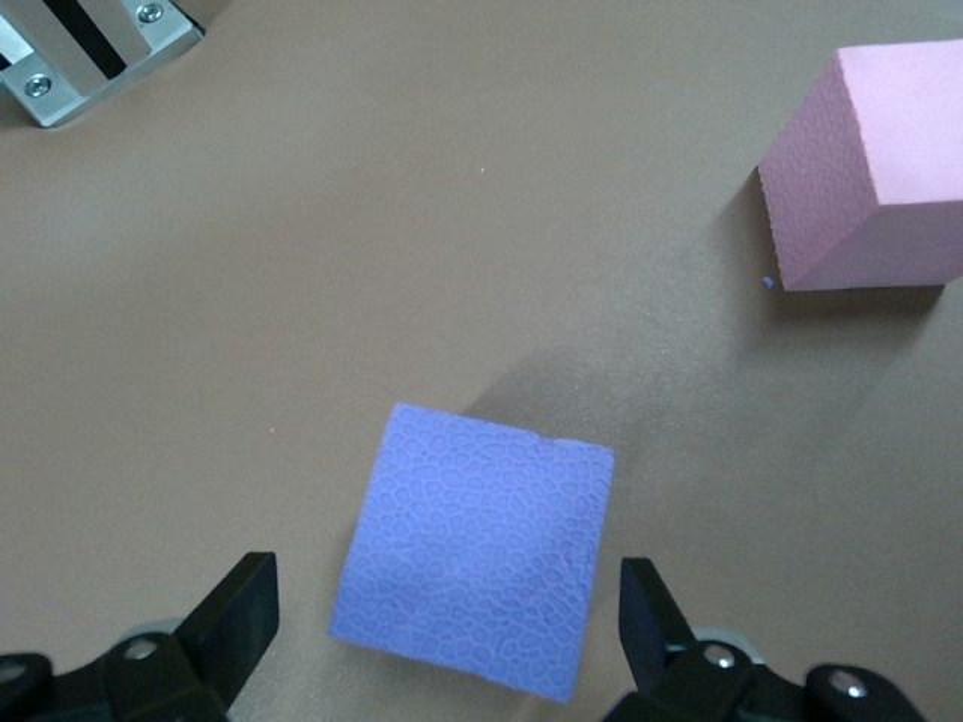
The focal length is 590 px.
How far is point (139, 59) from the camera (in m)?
0.260
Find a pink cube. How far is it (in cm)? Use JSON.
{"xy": [873, 166], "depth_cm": 17.2}
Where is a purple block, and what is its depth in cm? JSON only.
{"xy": [474, 564], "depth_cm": 14.0}
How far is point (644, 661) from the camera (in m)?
0.126
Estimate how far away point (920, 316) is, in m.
0.219
